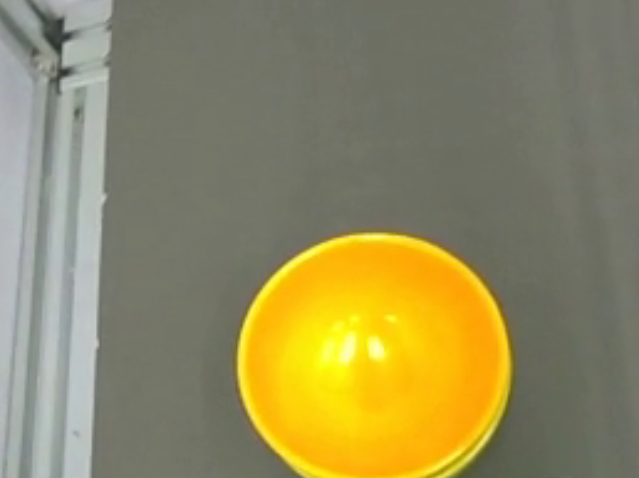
Jaw opening for the yellow bowl @ (x=375, y=345)? Measure in inches.
Answer:
Approx. 4.5 inches.
